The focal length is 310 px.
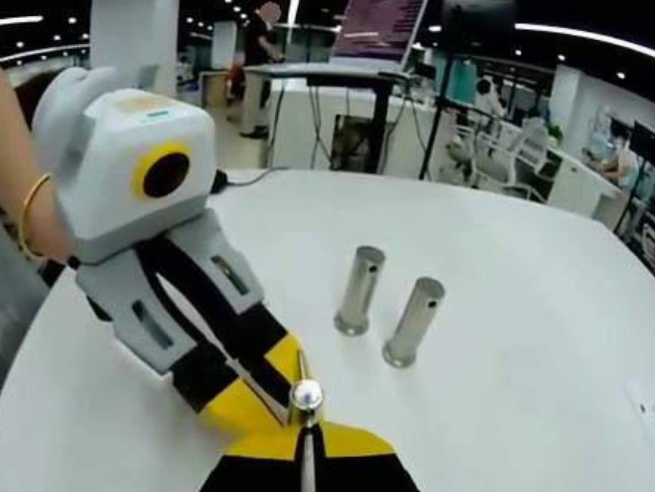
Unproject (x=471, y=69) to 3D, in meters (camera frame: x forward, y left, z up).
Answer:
(1.427, -0.823, 1.014)

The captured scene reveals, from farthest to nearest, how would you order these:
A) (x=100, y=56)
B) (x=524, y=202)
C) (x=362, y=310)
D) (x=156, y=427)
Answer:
(x=100, y=56) > (x=524, y=202) > (x=362, y=310) > (x=156, y=427)

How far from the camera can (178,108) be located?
108 millimetres

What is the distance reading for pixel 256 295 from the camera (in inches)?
6.05

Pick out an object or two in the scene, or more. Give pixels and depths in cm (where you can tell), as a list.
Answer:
- thin cotter pin (308,445)
- upright metal pin (306,396): 11.6 cm

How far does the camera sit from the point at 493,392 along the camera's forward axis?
7.37 inches

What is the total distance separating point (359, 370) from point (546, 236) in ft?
1.51

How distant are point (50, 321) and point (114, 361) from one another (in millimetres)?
85

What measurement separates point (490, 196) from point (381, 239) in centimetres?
34.6

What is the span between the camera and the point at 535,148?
2.92 m

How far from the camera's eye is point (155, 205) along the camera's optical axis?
0.12 m

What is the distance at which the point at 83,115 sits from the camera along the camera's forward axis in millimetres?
85

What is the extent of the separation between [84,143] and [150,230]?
0.181 ft

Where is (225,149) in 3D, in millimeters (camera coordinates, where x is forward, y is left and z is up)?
(2998, 1018, 1019)

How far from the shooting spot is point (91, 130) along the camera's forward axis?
0.09 m

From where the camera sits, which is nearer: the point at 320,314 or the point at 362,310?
the point at 362,310

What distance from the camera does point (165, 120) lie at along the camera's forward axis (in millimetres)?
99

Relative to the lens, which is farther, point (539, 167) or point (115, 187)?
point (539, 167)
